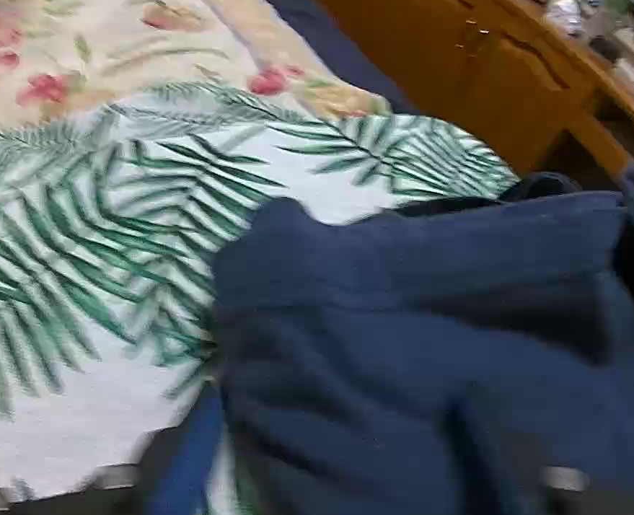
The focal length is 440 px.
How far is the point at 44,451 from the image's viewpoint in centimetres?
9.1

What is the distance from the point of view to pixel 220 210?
15.6 cm

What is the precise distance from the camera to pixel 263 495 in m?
0.104

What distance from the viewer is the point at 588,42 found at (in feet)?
3.636

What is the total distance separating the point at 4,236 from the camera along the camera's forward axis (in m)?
0.117

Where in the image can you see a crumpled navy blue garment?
(423, 339)

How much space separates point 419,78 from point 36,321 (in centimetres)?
145.4

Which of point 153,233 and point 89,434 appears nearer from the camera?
point 89,434

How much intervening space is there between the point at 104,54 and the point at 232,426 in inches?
27.56

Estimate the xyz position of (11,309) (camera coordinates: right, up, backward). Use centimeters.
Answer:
(-8.8, -1.3, -10.5)

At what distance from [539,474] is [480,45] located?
1.342 metres

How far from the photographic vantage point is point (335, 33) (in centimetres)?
97.1

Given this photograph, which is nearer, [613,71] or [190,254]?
[190,254]

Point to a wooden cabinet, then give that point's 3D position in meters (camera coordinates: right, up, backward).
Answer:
(458,22), at (0.421, 0.728, -1.183)

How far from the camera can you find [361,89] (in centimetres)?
78.0

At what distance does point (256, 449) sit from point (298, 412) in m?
0.016

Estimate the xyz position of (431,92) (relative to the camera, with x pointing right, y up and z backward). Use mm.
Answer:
(363, 536, -1338)

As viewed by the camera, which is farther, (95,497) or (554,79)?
(554,79)

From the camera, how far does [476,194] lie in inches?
9.46
